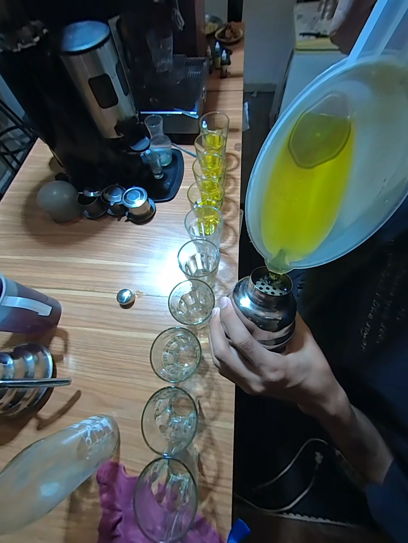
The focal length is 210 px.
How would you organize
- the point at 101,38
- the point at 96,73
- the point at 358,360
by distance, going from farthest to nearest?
the point at 96,73, the point at 101,38, the point at 358,360

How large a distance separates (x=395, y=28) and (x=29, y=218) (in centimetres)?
86.0

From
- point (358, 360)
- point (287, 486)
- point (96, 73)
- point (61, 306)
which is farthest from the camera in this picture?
point (287, 486)

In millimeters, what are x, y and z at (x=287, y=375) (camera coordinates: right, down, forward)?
(79, 99, 196)

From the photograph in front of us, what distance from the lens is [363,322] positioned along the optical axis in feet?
0.823

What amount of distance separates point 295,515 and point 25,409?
1437mm

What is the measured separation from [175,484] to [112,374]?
0.237m

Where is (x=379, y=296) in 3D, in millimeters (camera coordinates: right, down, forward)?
(200, 28, 235)

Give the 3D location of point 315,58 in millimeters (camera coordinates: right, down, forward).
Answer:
(778, -1485, 1437)

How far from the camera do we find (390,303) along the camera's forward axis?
0.216 metres

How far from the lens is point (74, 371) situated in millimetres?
476

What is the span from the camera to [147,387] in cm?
45.0

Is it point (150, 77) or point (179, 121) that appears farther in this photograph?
point (179, 121)

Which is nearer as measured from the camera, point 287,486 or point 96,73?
point 96,73

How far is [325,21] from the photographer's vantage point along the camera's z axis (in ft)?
4.785

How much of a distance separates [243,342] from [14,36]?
2.171 ft

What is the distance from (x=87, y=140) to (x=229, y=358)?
2.274ft

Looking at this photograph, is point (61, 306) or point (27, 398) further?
point (61, 306)

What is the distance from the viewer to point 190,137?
73.5 cm

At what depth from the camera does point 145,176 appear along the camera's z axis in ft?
2.235

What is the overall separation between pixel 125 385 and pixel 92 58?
67.6cm

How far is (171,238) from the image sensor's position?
0.599m

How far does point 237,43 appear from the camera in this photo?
3.253 feet
